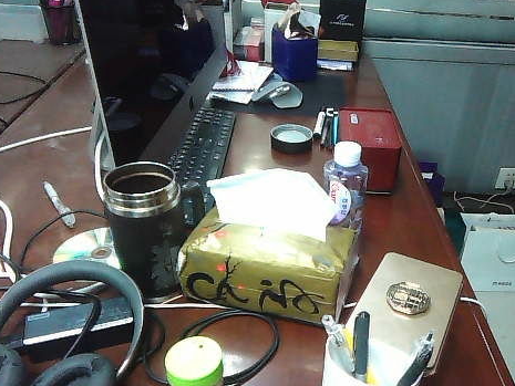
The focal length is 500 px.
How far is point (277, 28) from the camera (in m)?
1.258
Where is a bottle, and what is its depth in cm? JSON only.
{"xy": [197, 382], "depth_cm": 45.1}
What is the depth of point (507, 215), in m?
1.732
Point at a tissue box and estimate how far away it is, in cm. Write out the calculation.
Pixel: (267, 273)
Edges: (261, 312), (272, 232)
Size in the image = √((272 − 261)² + (312 − 232)²) = 81 px
Actual size ≈ 9.7 cm
Depth = focal length × actual size ÷ size in the image = 500 × 9.7 ÷ 81 = 59.9 cm
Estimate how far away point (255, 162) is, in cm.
93.6
